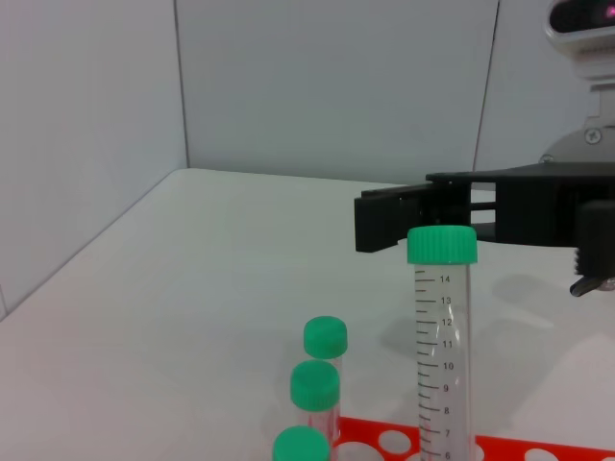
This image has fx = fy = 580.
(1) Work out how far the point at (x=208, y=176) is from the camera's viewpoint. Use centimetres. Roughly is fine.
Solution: I'd say 77 cm.
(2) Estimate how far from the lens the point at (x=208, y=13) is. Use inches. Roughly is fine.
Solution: The point at (x=208, y=13) sits about 28 in away.
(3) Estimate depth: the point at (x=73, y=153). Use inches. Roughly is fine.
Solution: It's 21 in away.
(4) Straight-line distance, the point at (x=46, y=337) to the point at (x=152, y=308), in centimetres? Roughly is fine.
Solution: About 8 cm apart.
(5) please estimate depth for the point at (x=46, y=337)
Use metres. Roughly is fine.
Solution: 0.46 m, roughly.
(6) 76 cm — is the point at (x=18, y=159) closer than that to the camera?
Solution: yes
